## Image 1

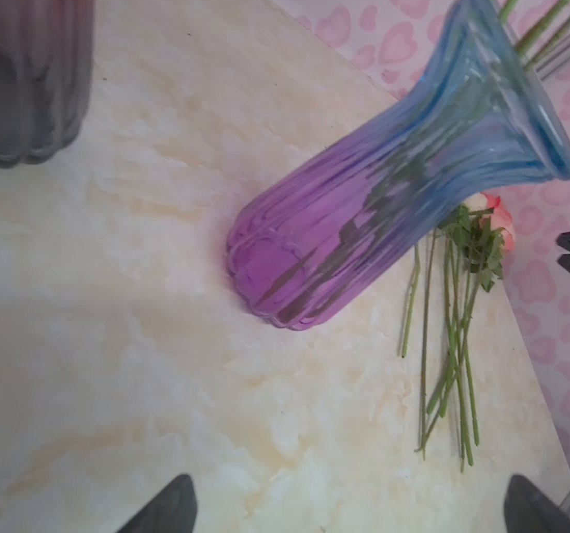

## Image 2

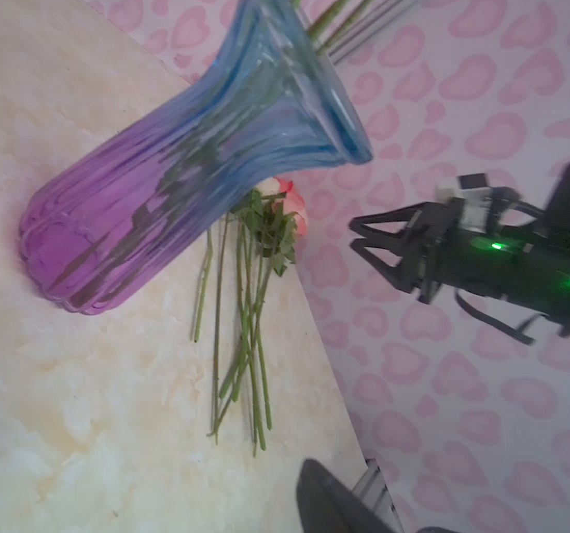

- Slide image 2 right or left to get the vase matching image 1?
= right
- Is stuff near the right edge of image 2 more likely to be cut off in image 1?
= yes
